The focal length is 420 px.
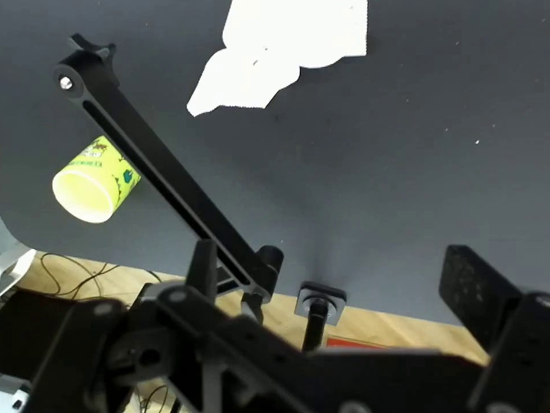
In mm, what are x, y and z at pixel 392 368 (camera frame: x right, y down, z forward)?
(25, 35, 92)

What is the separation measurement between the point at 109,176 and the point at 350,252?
14.08 inches

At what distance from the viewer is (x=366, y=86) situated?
47.3 centimetres

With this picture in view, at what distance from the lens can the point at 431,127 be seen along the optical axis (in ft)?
1.594

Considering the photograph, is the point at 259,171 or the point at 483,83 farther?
the point at 259,171

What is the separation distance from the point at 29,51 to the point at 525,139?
0.613 meters

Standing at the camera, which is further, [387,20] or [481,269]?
[387,20]

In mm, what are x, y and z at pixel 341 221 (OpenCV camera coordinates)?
(93, 22, 601)

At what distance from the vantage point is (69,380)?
8.1cm

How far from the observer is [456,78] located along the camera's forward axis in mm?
448

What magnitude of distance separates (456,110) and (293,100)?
0.590 ft

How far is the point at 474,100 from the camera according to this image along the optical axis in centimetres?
45.8

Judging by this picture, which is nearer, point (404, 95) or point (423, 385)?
point (423, 385)

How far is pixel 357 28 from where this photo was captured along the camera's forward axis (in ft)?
1.434

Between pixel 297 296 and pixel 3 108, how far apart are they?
1.811ft

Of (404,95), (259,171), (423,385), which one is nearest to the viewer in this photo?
(423,385)

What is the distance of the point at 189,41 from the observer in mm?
483

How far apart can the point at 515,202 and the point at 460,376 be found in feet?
1.639

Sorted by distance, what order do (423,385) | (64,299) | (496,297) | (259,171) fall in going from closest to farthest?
(423,385) → (496,297) → (259,171) → (64,299)

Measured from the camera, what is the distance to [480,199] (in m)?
0.529

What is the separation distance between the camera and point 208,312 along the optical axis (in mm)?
107

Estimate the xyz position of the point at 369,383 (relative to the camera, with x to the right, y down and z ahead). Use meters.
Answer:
(0.019, 0.036, 0.086)

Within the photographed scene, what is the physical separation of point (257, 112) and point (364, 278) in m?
0.312
